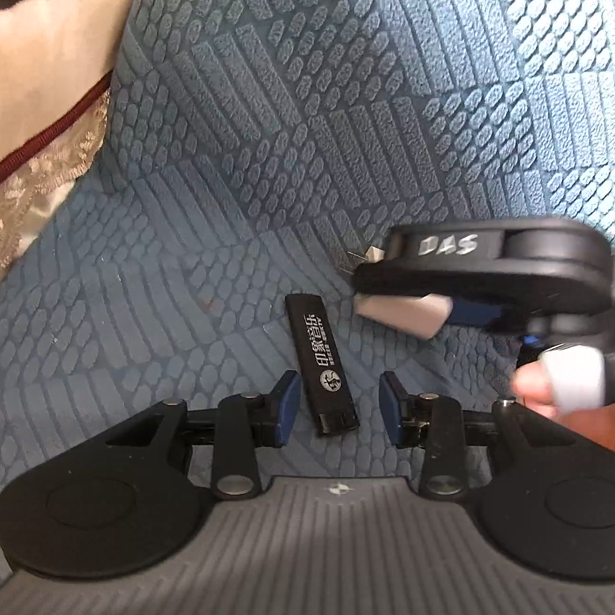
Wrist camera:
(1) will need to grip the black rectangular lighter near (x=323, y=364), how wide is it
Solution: Around 2.2cm.
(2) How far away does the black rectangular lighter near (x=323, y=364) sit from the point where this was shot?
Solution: Around 18.1cm.
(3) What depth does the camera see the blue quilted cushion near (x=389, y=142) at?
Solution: Around 18.1cm.
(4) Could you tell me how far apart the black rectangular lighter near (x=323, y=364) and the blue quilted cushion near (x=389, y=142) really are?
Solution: Around 12.5cm.
